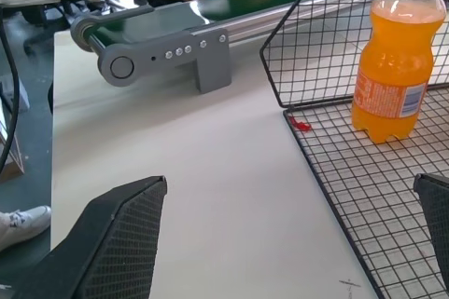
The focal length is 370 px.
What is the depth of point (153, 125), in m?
0.38
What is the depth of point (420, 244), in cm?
25.7
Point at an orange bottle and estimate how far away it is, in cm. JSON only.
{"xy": [395, 57], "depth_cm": 29.0}
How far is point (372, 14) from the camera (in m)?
0.29
